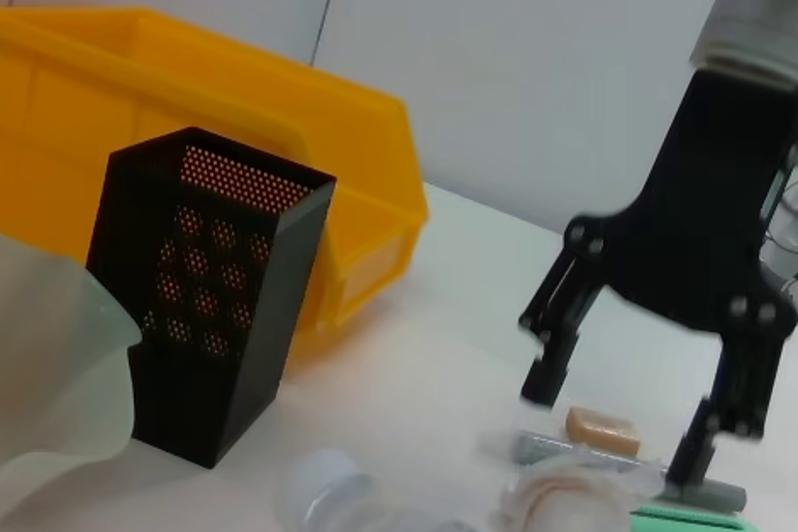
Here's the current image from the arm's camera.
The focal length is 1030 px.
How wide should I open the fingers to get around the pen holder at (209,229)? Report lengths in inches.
The pen holder at (209,229): about 3.7 inches.

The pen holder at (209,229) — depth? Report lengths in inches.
Depth: 15.3 inches.

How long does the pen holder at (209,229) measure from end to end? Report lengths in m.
I'd say 0.131 meters.

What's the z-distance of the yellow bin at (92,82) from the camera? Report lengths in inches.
19.8 inches, roughly.

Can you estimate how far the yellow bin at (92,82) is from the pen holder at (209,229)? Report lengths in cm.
My estimate is 15.2 centimeters.

